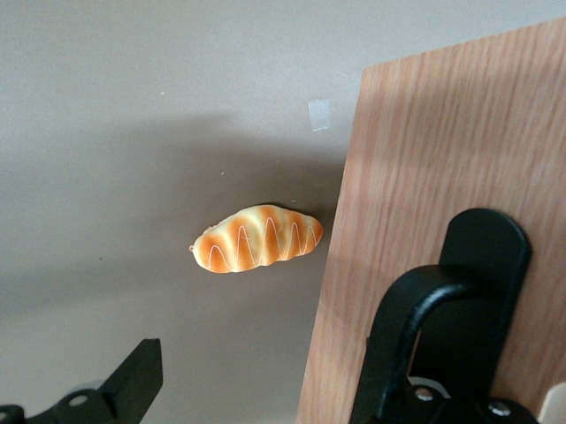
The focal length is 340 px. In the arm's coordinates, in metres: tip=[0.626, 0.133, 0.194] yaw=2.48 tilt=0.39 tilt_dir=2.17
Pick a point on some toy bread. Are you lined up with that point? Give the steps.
Toy bread: at (263, 234)
Spot straight below the gripper: (198, 217)
Gap right in the picture ≈ 0.054 m
Gap up in the picture ≈ -0.011 m
Picture right, in the arm's axes = (cos(yaw), sin(yaw)) = (cos(2.48), sin(2.48)) = (-0.789, 0.614)
Picture up, in the arm's axes = (-sin(yaw), cos(yaw)) = (-0.614, -0.789)
Move = gap right × picture right + gap up × picture up = 0.054 × (-0.789, 0.614) + (-0.011) × (-0.614, -0.789) = (-0.036, 0.042) m
New position = tip + move = (0.626, 0.133) + (-0.036, 0.042) = (0.590, 0.175) m
Length of the move = √((-0.036)² + 0.042²) = 0.055 m
Lined up (within 0.02 m)? 0.055 ≥ 0.02, so no
